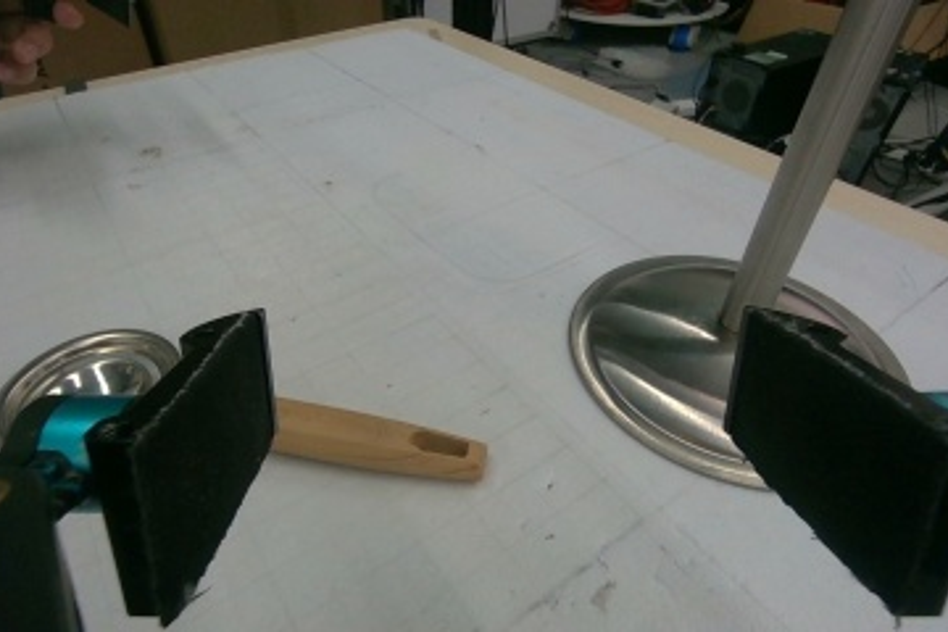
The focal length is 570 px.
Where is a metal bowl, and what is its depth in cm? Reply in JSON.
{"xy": [109, 362], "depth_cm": 25.9}
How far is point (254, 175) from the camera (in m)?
0.410
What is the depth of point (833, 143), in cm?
19.0
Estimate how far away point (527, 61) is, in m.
0.581
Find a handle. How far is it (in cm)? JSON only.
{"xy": [333, 435], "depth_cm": 21.5}
